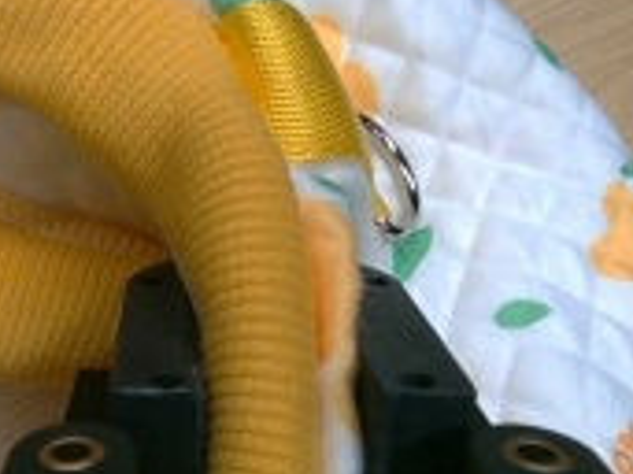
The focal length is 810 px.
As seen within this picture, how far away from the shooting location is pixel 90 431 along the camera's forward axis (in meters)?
0.070

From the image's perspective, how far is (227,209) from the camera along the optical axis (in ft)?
0.273

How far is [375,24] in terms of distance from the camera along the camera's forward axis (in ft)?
0.489

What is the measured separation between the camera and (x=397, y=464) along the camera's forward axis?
0.258 ft

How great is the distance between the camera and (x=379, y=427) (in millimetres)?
80

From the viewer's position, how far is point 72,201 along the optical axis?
0.102 m

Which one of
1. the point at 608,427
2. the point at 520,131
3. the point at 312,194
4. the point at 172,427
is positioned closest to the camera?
the point at 172,427

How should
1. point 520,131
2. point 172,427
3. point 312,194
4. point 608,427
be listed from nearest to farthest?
point 172,427, point 312,194, point 608,427, point 520,131

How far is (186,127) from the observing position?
86 mm

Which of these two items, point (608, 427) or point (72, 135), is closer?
point (72, 135)

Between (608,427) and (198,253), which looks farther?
(608,427)

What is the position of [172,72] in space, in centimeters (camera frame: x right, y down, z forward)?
(-1.6, -1.8, 8.8)

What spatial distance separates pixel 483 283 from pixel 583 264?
1.7 cm

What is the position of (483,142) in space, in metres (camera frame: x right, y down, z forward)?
(0.028, -0.016, 0.148)

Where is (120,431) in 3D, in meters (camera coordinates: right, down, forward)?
(-0.018, 0.018, 0.073)

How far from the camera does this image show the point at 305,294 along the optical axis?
0.274 ft

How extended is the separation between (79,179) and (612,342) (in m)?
0.089

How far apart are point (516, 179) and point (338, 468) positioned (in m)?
0.080

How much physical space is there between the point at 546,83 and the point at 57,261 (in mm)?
94

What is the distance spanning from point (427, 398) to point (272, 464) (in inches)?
0.63

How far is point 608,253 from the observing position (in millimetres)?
145

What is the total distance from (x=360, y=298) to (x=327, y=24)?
0.074 m

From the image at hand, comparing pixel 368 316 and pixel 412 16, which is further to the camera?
pixel 412 16
